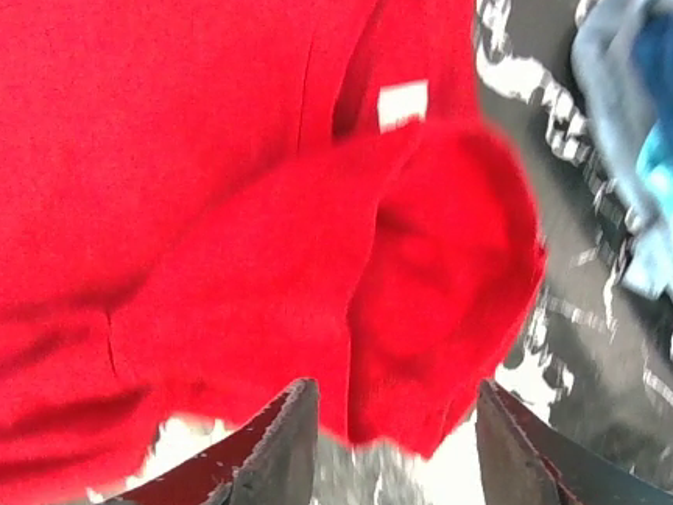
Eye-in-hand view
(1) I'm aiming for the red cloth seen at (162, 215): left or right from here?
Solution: Left.
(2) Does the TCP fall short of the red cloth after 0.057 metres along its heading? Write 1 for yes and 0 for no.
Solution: 1
